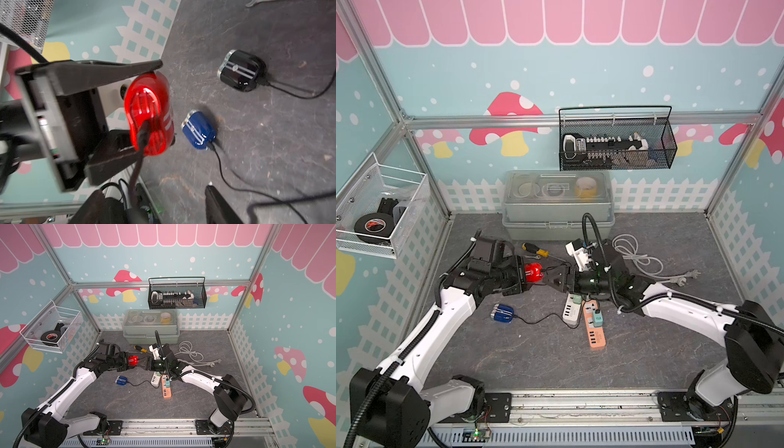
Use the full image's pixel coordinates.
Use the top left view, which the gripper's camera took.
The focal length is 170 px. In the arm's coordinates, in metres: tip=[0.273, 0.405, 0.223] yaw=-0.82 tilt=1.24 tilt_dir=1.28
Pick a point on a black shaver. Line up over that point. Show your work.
Black shaver: at (242, 69)
Spot straight below the gripper: (301, 205)
Gap right in the image ≈ -0.003 m
Gap up in the image ≈ 0.175 m
Image right, in the arm's axes = (cos(yaw), sin(yaw)) = (cos(-0.82), sin(-0.82)) = (0.682, -0.731)
Image up, in the arm's axes = (-sin(yaw), cos(yaw)) = (0.731, 0.682)
Move = gap right × image right + gap up × image up = -0.003 × (0.682, -0.731) + 0.175 × (0.731, 0.682) = (0.126, 0.122) m
New position = tip + move = (0.273, 0.405) + (0.126, 0.122) = (0.399, 0.527) m
Length of the move = √(0.126² + 0.122²) = 0.175 m
Lined up already (within 0.02 m)? 0.175 ≥ 0.02, so no
